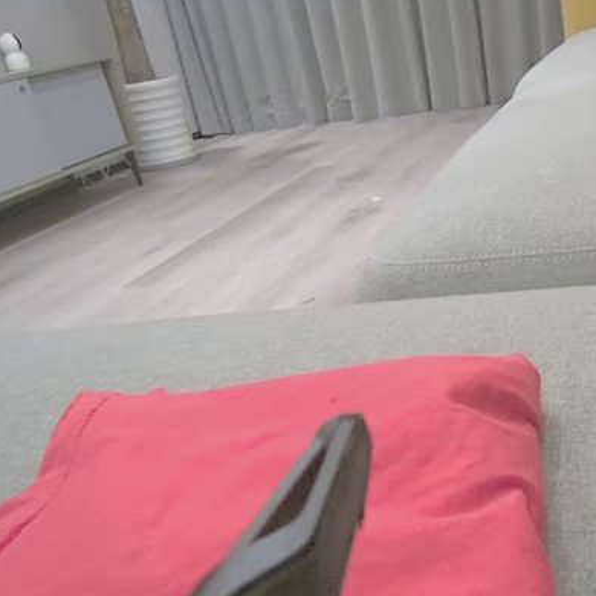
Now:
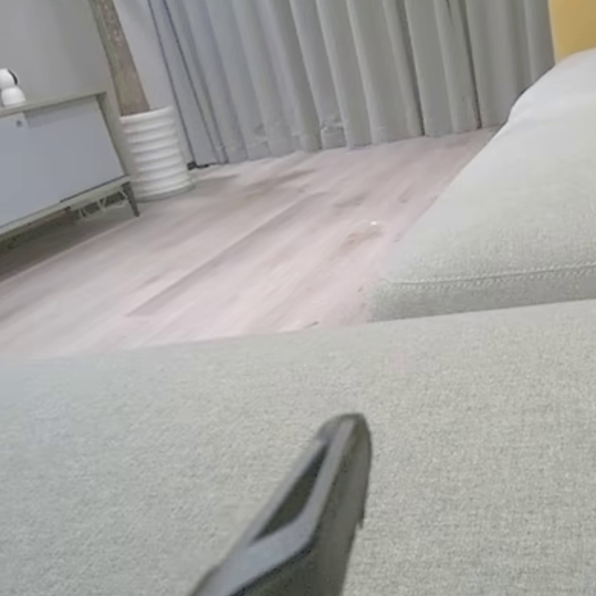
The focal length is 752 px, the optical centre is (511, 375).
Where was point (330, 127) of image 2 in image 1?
[337, 100]
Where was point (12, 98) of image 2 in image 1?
[17, 63]
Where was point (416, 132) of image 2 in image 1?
[423, 106]
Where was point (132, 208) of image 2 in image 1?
[135, 177]
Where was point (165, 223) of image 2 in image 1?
[168, 194]
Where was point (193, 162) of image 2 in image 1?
[198, 132]
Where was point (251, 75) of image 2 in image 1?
[258, 45]
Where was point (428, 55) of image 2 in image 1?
[437, 29]
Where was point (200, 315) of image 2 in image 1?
[199, 288]
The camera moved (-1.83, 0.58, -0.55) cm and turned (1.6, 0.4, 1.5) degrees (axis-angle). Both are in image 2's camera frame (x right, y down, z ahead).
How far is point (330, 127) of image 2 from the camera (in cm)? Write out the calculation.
Same point in image 1: (337, 100)
Lens distortion: small
Without the rotation = (337, 100) rotated by (-1.6, -0.4, -1.5) degrees = (326, 128)
Parallax in x = 326 - 330 = -4 px, too small to triangulate
Depth ~ 399.7 cm
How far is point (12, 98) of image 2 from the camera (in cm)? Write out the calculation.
Same point in image 1: (17, 63)
Lens distortion: too large to triangulate
Depth ~ 287.6 cm
